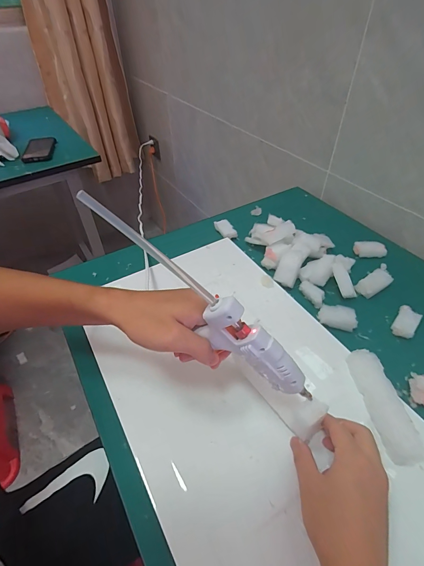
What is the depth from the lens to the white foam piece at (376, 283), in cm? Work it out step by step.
Opposite edges: (355, 290), (386, 266)
Physical size parallel to the image plane ~ 6.5 cm
Apparent size = sqrt((386 - 355)**2 + (290 - 266)**2) = 39 px
Focal length ~ 310 px
Depth = focal length * physical size / apparent size = 310 * 6.5 / 39 = 51.7 cm
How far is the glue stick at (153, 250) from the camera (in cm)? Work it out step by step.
Opposite edges: (77, 192), (216, 302)
Physical size parallel to the image plane ~ 14.5 cm
Apparent size = sqrt((216 - 77)**2 + (302 - 192)**2) = 177 px
Depth = focal length * physical size / apparent size = 310 * 14.5 / 177 = 25.4 cm
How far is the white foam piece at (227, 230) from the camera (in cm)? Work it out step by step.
Opposite edges: (213, 221), (237, 237)
Physical size parallel to the image plane ~ 5.7 cm
Apparent size = sqrt((237 - 213)**2 + (237 - 221)**2) = 29 px
Depth = focal length * physical size / apparent size = 310 * 5.7 / 29 = 60.9 cm
